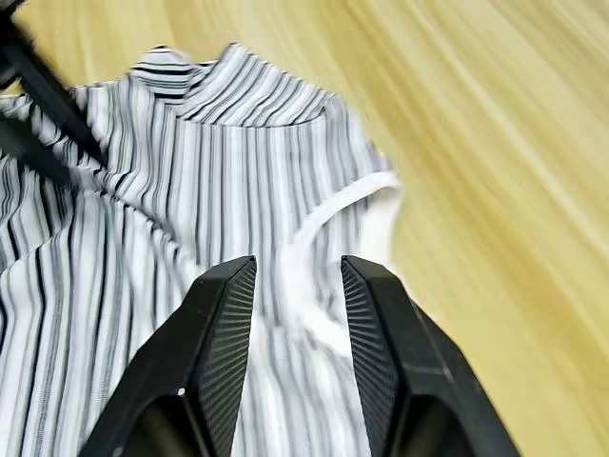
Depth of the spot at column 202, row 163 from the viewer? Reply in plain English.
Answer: The camera is separated from the spot at column 202, row 163 by 22.7 cm.
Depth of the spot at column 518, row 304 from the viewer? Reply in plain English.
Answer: The camera is separated from the spot at column 518, row 304 by 21.4 cm.
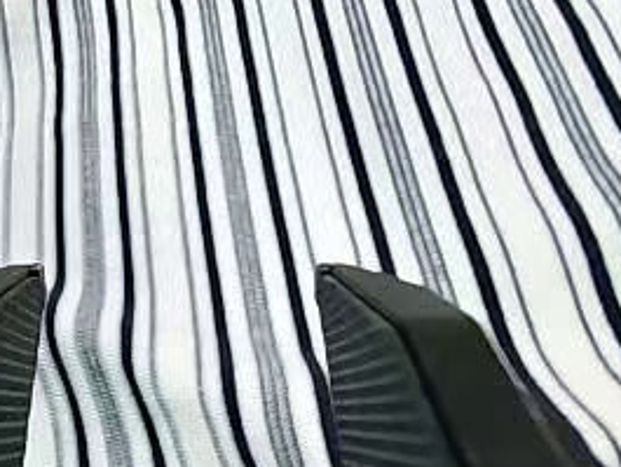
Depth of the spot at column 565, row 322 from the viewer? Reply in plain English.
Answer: The camera is separated from the spot at column 565, row 322 by 15.1 cm.
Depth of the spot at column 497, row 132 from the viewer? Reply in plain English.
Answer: The camera is separated from the spot at column 497, row 132 by 17.2 cm.
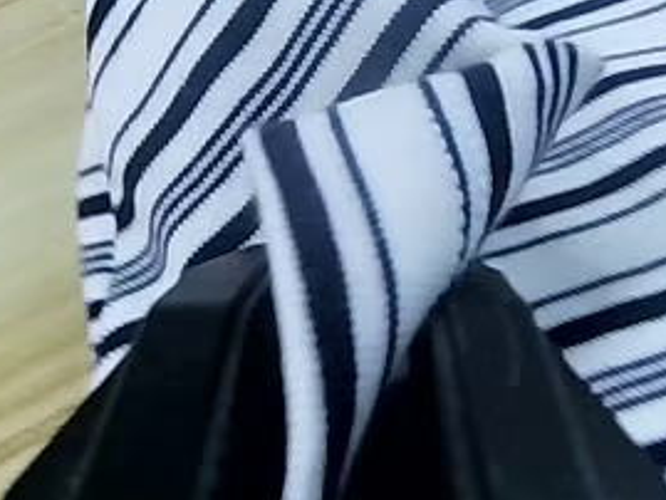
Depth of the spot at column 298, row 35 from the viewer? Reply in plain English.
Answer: The camera is separated from the spot at column 298, row 35 by 10.8 cm.
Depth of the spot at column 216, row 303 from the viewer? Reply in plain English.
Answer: The camera is separated from the spot at column 216, row 303 by 6.8 cm.
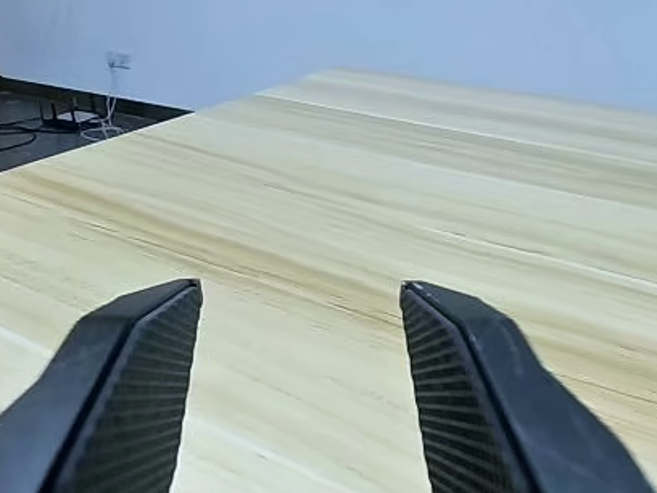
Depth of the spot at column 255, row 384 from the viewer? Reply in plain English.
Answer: The camera is separated from the spot at column 255, row 384 by 19.3 cm.
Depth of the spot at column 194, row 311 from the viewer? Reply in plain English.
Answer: The camera is separated from the spot at column 194, row 311 by 9.5 cm.
